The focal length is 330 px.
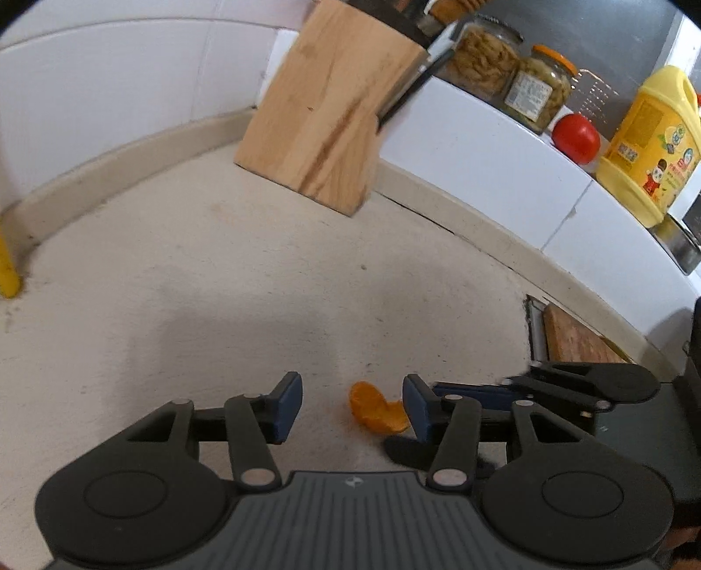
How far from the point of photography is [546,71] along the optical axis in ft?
0.857

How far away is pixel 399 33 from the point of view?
203 mm

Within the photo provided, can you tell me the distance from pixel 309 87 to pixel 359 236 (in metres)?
0.157

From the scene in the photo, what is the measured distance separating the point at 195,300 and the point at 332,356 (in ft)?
0.326

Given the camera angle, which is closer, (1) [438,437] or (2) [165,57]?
(1) [438,437]

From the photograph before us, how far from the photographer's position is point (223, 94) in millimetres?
317

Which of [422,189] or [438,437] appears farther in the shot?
[422,189]

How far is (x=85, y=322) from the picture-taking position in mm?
157

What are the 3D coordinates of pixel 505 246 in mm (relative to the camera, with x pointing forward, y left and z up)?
(378, -199, 73)

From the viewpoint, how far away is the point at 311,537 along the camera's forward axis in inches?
1.67

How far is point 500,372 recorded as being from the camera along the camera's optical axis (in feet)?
0.838

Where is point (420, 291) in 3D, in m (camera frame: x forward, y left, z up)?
(0.291, -0.065, 0.011)

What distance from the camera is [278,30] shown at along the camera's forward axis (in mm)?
310

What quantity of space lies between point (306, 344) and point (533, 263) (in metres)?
0.324

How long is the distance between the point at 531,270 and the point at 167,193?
0.435 meters

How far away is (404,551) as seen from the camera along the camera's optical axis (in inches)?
1.53

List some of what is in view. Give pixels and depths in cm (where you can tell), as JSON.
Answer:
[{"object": "pale counter", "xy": [263, 285], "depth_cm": 23.1}, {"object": "wooden knife block", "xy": [324, 110], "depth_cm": 26.9}, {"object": "tomato", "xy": [576, 138], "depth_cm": 28.8}, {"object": "yellow bottle", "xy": [649, 145]}]
